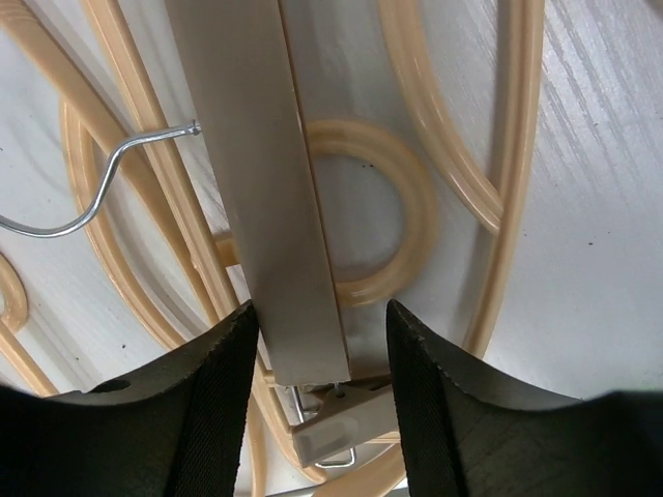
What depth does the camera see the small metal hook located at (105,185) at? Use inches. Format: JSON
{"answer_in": 5.8}
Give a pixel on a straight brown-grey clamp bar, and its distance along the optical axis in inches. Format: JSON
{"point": [264, 155], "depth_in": 4.3}
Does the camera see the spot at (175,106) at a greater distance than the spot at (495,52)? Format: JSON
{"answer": true}
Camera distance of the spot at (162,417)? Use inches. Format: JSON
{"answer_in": 2.4}
